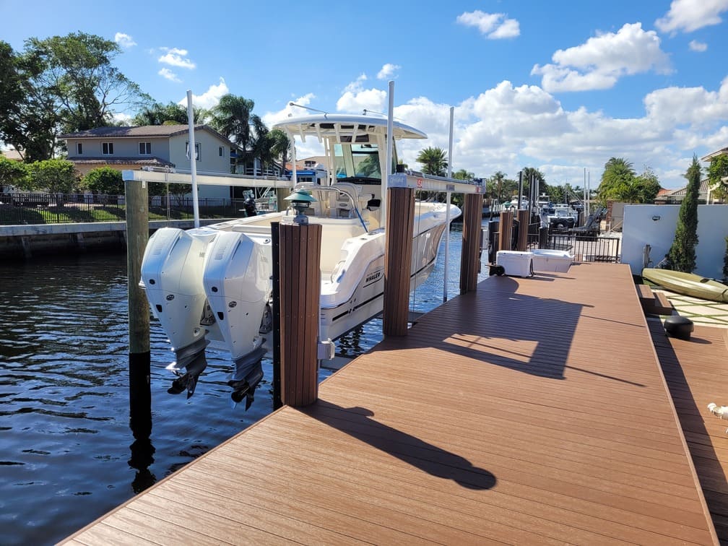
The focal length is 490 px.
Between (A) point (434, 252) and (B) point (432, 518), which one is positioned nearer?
(B) point (432, 518)

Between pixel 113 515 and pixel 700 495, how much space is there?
3.25 m

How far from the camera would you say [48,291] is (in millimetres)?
13938

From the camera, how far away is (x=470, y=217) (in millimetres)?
8570

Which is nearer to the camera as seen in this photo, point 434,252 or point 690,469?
point 690,469

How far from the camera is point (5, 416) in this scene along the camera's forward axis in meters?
6.31

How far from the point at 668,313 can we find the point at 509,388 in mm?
6463

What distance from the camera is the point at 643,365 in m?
5.13

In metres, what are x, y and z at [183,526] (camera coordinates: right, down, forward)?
(-0.91, 1.28, 2.49)

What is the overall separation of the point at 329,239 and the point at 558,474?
5.69 meters

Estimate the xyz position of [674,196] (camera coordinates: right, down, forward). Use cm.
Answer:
(2185, -541, 3447)

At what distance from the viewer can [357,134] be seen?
9.04 meters

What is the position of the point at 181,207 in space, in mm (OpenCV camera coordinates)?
(-10616, -3805, 28547)

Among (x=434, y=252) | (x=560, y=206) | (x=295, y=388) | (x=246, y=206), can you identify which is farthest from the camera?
(x=560, y=206)

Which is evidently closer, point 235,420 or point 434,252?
point 235,420

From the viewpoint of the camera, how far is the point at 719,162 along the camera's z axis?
2303 cm

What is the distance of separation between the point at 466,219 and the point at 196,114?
44.1 m

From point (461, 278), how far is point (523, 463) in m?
6.08

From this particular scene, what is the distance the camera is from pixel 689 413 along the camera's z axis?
16.4 ft

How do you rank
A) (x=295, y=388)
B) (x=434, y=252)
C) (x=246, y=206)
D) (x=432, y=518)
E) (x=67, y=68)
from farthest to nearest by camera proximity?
1. (x=67, y=68)
2. (x=246, y=206)
3. (x=434, y=252)
4. (x=295, y=388)
5. (x=432, y=518)

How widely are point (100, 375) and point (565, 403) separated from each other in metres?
6.92

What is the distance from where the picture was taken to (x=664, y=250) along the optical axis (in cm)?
1455

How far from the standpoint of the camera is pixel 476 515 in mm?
2600
